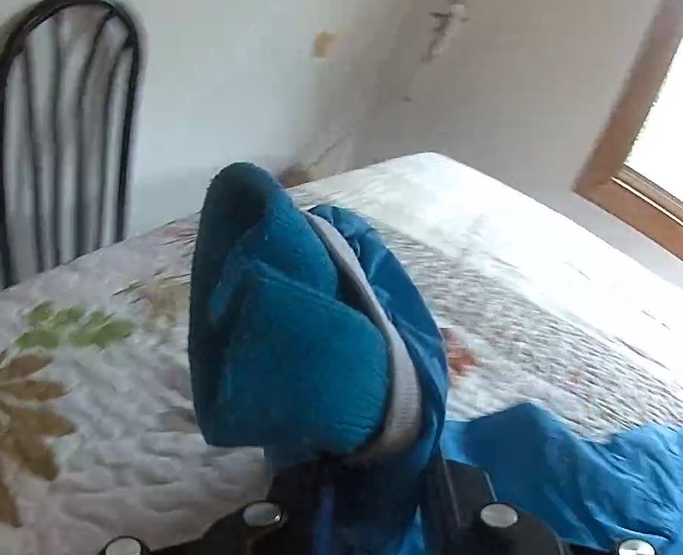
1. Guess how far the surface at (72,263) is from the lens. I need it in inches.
15.2
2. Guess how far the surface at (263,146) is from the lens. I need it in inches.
58.8
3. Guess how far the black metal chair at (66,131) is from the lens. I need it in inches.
30.0
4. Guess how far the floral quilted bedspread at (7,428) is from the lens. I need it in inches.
9.0
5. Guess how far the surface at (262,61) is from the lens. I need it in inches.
49.1
